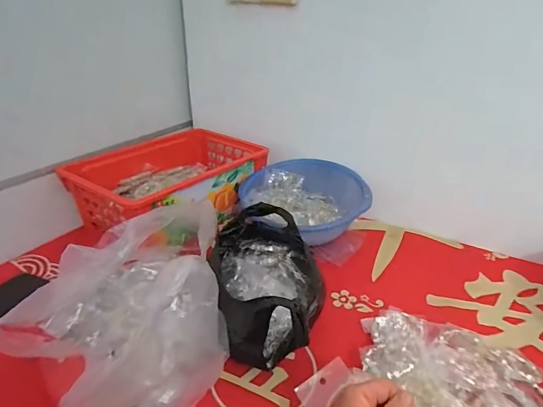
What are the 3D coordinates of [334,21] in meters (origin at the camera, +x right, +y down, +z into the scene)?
(0.131, -0.377, 0.714)

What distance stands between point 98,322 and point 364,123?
2.129 feet

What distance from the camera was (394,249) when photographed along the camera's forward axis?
71.0 cm

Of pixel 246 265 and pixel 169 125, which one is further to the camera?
pixel 169 125

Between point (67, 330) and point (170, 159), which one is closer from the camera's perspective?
point (67, 330)

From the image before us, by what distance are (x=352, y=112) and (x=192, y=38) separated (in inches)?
16.82

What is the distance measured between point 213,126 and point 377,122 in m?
0.466

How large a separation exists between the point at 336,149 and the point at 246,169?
0.215 meters

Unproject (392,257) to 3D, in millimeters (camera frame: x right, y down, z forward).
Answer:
(245, 110, 690)

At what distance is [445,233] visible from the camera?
0.797m

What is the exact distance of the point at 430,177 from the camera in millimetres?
809

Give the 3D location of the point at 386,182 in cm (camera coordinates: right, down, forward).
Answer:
(27.9, -5.1, 82.9)

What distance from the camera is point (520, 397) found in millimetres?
410

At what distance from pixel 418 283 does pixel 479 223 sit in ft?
0.888

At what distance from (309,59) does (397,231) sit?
1.373ft

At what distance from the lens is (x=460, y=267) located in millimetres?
659

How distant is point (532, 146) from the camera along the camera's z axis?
712mm

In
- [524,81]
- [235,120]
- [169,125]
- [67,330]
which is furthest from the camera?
[235,120]

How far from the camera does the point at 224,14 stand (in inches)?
35.45

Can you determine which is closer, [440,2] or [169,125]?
[440,2]

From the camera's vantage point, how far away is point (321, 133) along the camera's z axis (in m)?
0.792

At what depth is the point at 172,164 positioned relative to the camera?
863 mm

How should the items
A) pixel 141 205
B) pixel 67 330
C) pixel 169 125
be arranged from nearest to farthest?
pixel 67 330 → pixel 141 205 → pixel 169 125
